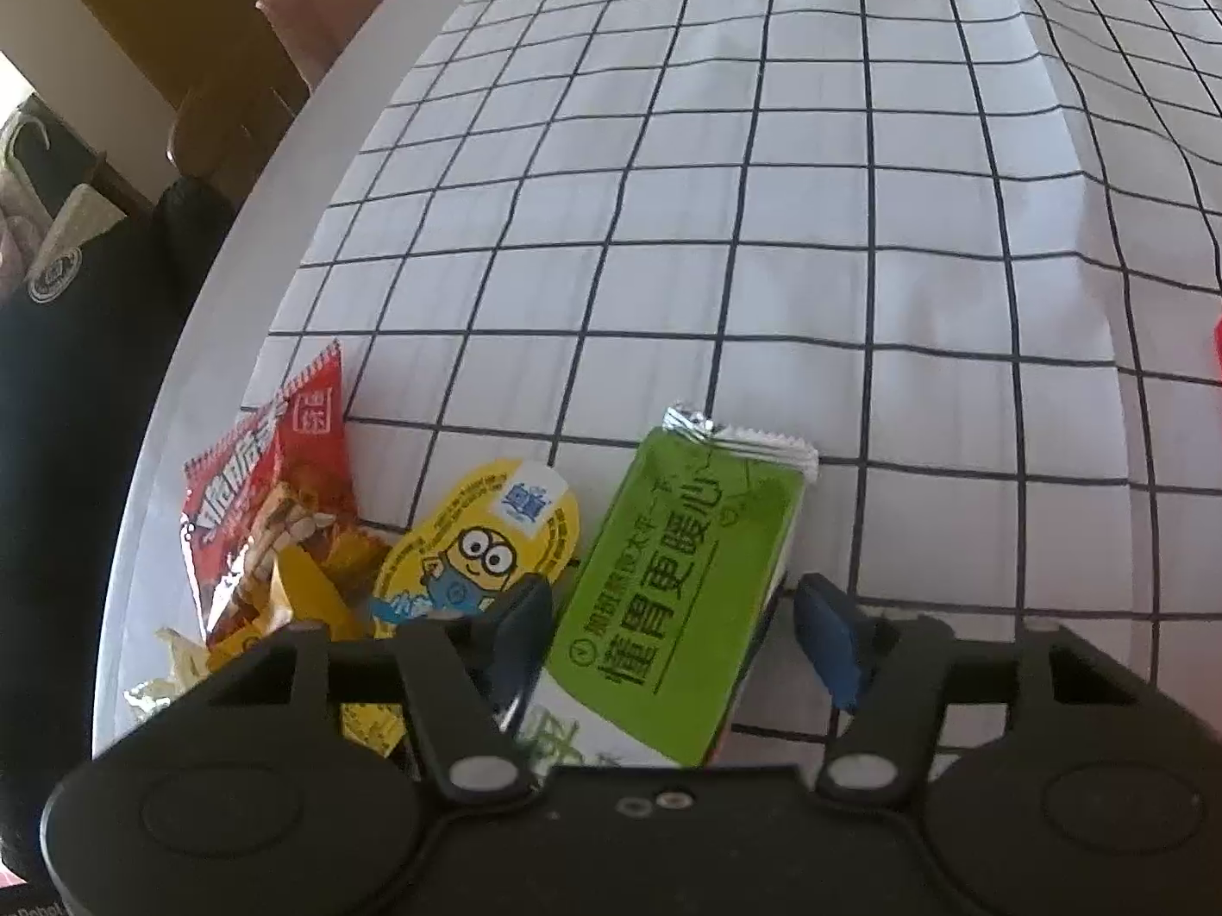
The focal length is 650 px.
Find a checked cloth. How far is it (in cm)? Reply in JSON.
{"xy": [776, 196], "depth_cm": 21.9}
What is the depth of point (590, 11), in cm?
30.3
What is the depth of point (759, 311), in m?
0.202
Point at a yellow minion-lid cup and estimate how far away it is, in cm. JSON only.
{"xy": [483, 542], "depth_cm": 17.7}
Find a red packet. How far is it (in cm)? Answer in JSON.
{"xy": [266, 491], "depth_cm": 17.8}
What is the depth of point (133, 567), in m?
0.232
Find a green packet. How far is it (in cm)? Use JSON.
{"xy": [681, 586], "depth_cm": 13.5}
